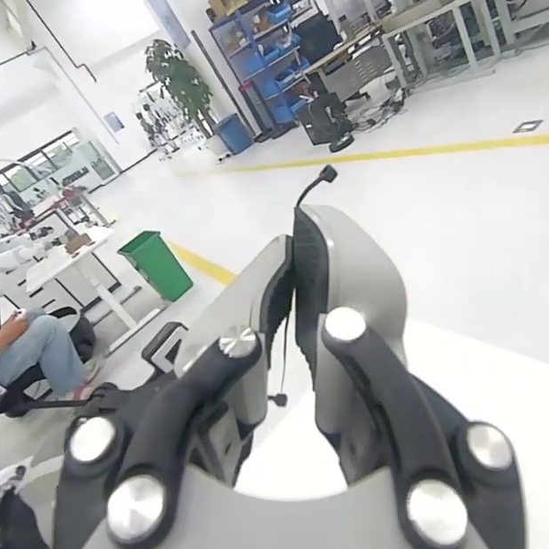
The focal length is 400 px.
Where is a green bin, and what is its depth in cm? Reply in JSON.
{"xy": [148, 250], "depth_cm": 251.8}
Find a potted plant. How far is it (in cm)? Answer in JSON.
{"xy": [183, 85], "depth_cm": 548.1}
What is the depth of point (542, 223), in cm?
152.1
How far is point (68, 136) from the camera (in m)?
6.718
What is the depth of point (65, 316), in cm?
262.7
